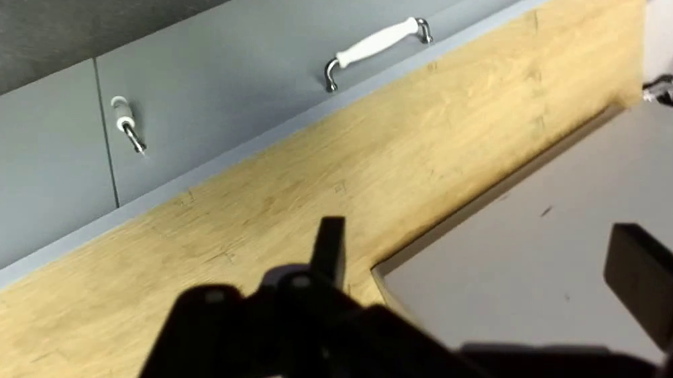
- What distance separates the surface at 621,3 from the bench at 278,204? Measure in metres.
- 0.434 metres.
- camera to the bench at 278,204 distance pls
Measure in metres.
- 0.448 metres.
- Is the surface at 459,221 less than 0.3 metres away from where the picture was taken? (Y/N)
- N.
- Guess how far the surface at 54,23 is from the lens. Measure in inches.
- 41.4 inches.
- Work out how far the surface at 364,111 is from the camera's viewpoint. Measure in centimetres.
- 44.5 centimetres.
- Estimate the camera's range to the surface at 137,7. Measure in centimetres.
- 109.6 centimetres.
